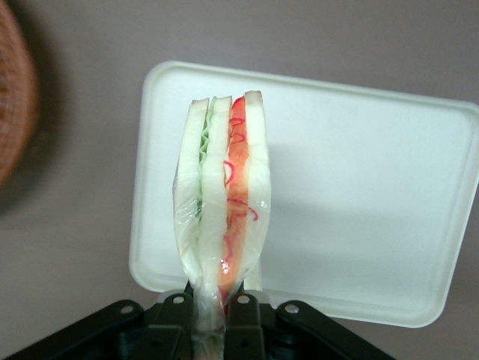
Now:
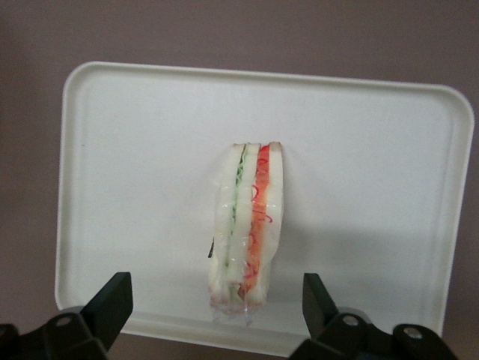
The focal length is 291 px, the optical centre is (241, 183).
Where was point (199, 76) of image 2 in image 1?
[267, 81]
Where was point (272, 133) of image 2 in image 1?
[326, 135]
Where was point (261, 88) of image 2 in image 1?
[320, 96]
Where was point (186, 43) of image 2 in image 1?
[258, 50]
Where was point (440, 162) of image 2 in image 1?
[459, 165]
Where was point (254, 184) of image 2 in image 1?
moved
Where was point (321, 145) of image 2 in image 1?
[366, 147]
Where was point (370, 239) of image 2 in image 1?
[398, 224]
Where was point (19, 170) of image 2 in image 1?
[99, 154]
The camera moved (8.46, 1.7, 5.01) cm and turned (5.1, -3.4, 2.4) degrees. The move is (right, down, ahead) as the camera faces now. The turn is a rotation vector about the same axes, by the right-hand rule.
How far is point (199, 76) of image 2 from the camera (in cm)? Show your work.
Same point in image 1: (267, 81)
Lens distortion: small
Corrected for the turn = (267, 81) rotated by (-5.1, 3.4, -2.4) degrees = (280, 107)
Parallax in x = 280 − 199 = 81 px
Pixels from centre = 280 − 241 = 39 px
Depth = (focal length × move right − pixels from centre × move ahead) / parallax = (291 × 8.46 − 39 × 5.01) / 81 = (2461.86 − 195.39) / 81 = 2266.47 / 81 = 28.0 cm
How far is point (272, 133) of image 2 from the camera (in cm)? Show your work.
Same point in image 1: (326, 135)
Lens distortion: small
Corrected for the turn = (326, 135) rotated by (-5.1, 3.4, -2.4) degrees = (342, 157)
Parallax in x = 342 − 272 = 70 px
Pixels from centre = 342 − 241 = 101 px
Depth = (focal length × move right − pixels from centre × move ahead) / parallax = (291 × 8.46 − 101 × 5.01) / 70 = (2461.86 − 506.01) / 70 = 1955.85 / 70 = 27.9 cm
